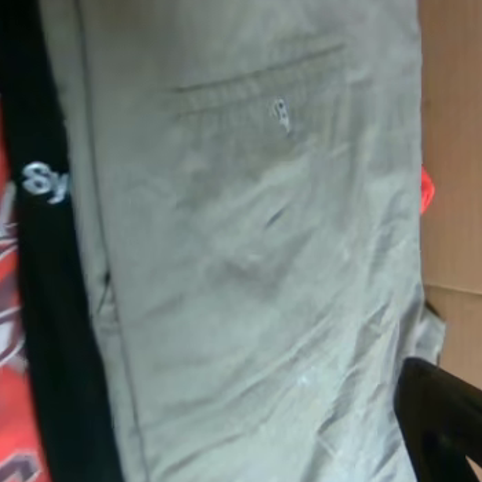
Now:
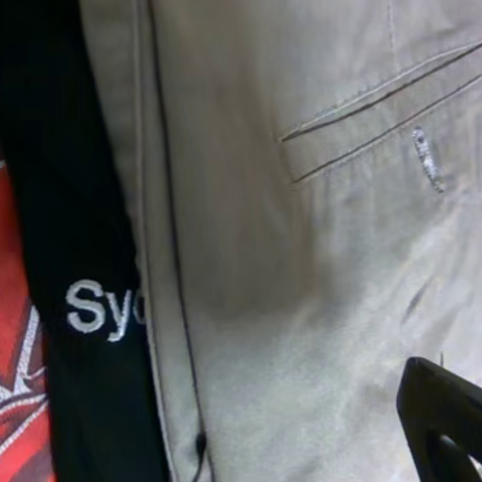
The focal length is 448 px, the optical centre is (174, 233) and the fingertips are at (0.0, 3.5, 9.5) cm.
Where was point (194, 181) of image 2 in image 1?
[104, 111]
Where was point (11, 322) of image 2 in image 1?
out of view
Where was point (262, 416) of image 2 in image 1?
[143, 258]
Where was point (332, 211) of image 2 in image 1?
[201, 141]
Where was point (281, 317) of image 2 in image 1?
[158, 198]
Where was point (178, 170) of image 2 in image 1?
[94, 104]
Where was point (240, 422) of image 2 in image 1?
[129, 258]
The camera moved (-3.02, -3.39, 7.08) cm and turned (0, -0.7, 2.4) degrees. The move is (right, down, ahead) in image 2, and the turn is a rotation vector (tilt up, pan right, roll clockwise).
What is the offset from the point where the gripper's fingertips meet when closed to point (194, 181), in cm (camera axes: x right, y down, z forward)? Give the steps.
In image 1: (104, 111)
Lens distortion: small
With the camera's turn undone = (104, 111) rotated by (0, 0.7, -2.4) degrees = (105, 114)
Shift in x = 105 − 194 = -89 px
Pixels from centre = 105 − 174 = -69 px
Depth = (focal length × move right − pixels from centre × move ahead) ÷ shift = (448 × (-3.02) − (-69) × 7.08) ÷ (-89) = (-1352.96 − (-488.52)) ÷ (-89) = -864.44 ÷ (-89) = 9.7 cm
Right of the camera = (x − centre x) × depth ÷ focal length = (194 − 174) × 9.7 ÷ 448 = 0.4 cm
Down from the camera = (y − centre y) × depth ÷ focal length = (181 − 233) × 9.7 ÷ 448 = -1.1 cm
From the fingertips = (right, down, depth) − fingertips = (0.4, -1.1, 9.7) − (0.0, 3.5, 9.5) = (0.4, -4.6, 0.2) cm
If I closed now, would that point be between the fingertips? no
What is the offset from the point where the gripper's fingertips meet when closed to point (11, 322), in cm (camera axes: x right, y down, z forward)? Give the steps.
In image 1: out of view, so can't triangulate
Depth ≈ 9.9 cm
Right of the camera = (x − centre x) × depth ÷ focal length = (11 − 174) × 9.9 ÷ 448 = -3.6 cm
Down from the camera = (y − centre y) × depth ÷ focal length = (322 − 233) × 9.9 ÷ 448 = 2.0 cm
From the fingertips = (right, down, depth) − fingertips = (-3.6, 2.0, 9.9) − (0.0, 3.5, 9.5) = (-3.6, -1.5, 0.4) cm
If I closed now, would that point be between the fingertips? maybe
